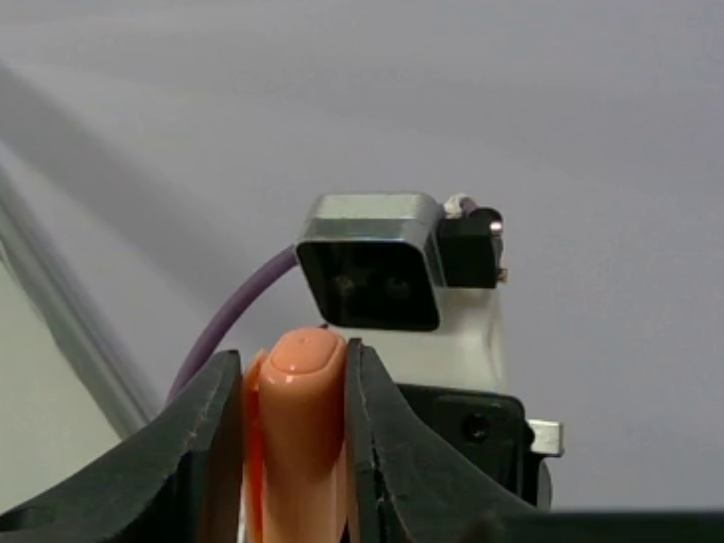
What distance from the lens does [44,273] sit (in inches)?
26.98

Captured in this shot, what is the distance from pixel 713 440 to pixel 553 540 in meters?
0.688

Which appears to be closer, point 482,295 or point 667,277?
point 482,295

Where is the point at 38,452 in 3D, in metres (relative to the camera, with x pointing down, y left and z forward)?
(0.180, 0.321, 0.765)

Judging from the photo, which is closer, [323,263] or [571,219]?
[323,263]

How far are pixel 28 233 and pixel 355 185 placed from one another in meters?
0.308

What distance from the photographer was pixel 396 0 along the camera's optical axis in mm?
620

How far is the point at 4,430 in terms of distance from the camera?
2.508ft

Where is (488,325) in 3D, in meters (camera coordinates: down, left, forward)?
(0.017, -0.040, 0.253)

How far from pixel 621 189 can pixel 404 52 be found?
20.1 centimetres

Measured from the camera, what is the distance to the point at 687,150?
597 millimetres

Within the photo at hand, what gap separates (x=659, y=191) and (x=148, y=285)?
464 mm

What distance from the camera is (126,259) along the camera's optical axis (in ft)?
2.470

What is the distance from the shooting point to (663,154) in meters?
0.602

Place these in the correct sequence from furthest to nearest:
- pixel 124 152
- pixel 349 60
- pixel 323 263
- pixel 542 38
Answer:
pixel 124 152 → pixel 349 60 → pixel 542 38 → pixel 323 263

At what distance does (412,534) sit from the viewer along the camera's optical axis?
66mm

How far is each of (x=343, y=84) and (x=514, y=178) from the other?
159mm

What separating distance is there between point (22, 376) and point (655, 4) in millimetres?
641

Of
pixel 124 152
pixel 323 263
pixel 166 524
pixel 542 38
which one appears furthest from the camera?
pixel 124 152

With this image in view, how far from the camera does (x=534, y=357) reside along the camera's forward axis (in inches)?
26.64

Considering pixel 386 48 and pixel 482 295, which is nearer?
pixel 482 295

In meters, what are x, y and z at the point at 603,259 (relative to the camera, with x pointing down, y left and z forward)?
(-0.010, -0.192, 0.637)

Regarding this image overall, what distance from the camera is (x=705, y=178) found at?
0.599 m
